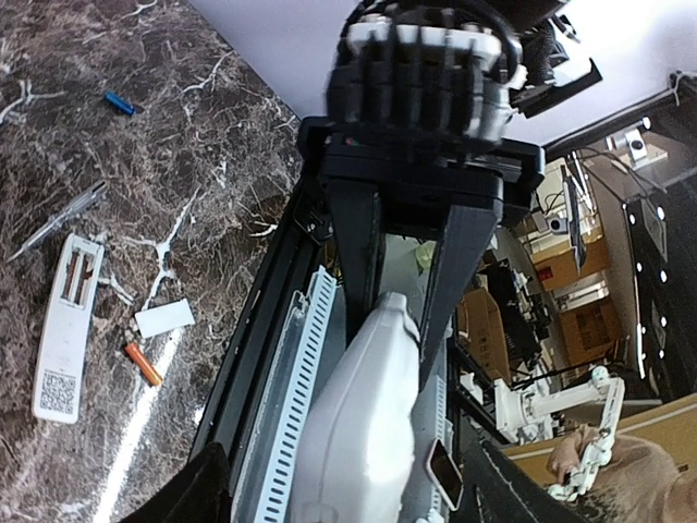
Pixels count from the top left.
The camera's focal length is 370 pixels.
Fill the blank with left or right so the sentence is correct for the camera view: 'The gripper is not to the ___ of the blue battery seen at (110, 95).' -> left
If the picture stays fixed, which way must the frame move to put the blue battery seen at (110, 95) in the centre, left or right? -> left
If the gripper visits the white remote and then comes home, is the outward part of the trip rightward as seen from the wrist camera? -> no
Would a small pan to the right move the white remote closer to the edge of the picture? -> yes
